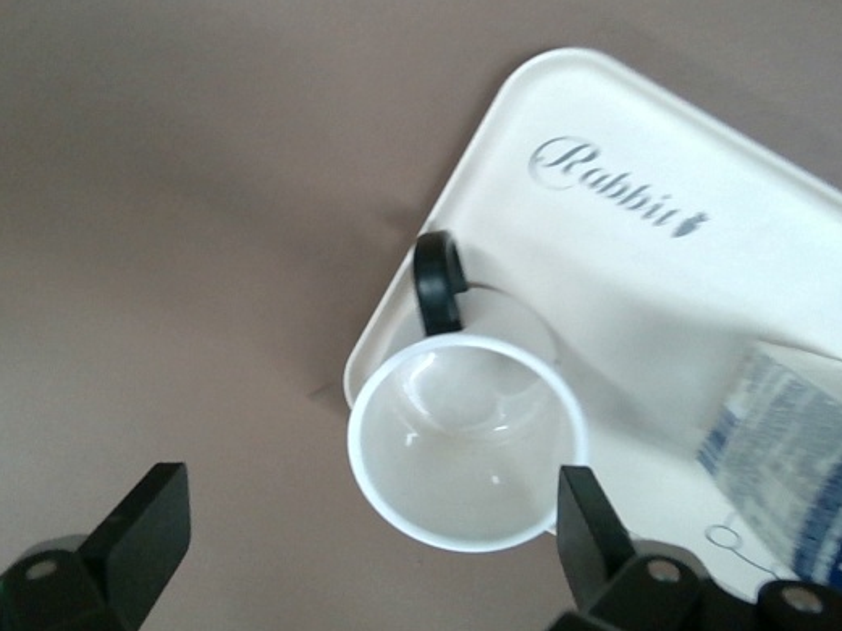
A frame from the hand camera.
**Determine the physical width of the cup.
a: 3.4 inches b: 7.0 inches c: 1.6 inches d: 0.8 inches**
a

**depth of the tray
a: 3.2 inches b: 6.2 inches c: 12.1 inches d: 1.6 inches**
c

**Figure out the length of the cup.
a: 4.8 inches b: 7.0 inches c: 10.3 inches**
a

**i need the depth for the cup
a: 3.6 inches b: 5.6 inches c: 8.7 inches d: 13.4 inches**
d

